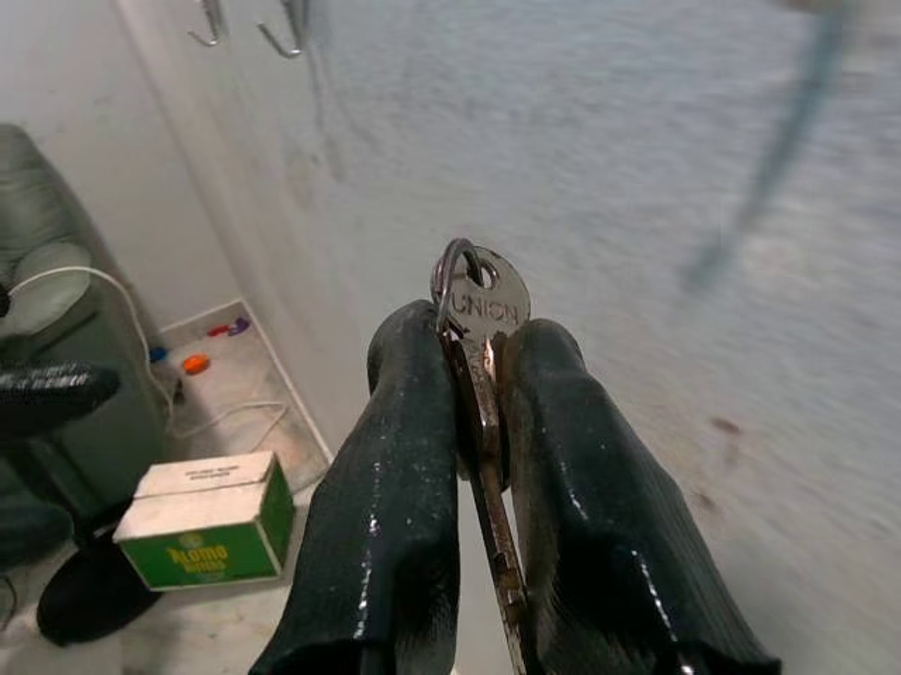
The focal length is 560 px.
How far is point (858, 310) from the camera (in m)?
0.093
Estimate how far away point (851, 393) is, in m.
0.101
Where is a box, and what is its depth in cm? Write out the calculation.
Location: (209, 525)
Edge pixels: (196, 459), (211, 584)
Span in pixels = √((211 − 196)² + (584 − 459)²) = 126 px
Actual span ≈ 22.9 cm
Distance from the camera = focal length × actual span ÷ span in pixels = 560 × 22.9 ÷ 126 = 101.8 cm
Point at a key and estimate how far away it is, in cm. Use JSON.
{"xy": [482, 301], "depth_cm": 10.8}
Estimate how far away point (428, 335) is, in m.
0.088
